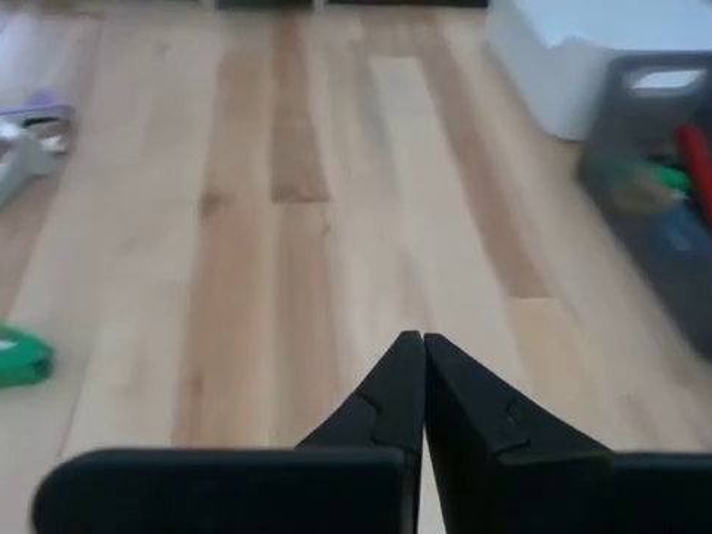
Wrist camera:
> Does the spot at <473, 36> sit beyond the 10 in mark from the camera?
yes
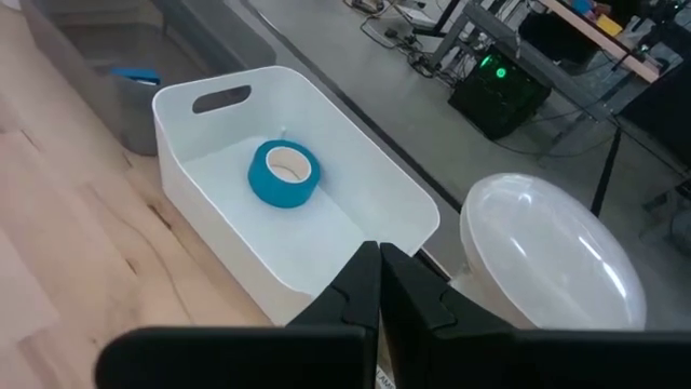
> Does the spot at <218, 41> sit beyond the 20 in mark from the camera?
no
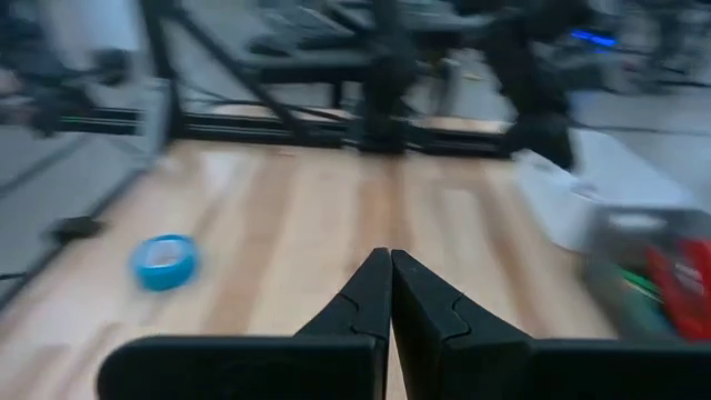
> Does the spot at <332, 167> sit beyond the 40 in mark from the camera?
no
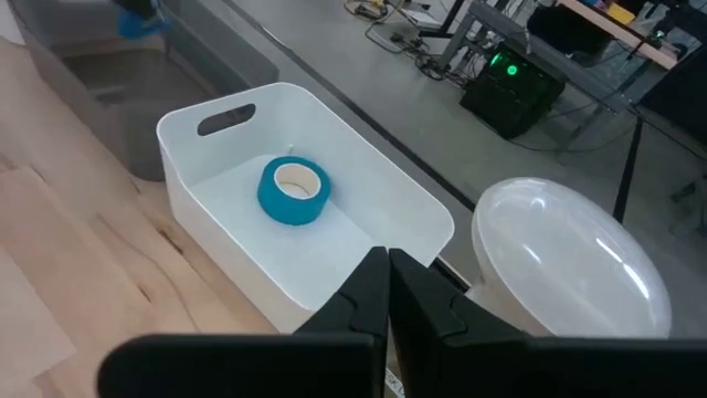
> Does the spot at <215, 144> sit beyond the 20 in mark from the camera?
no
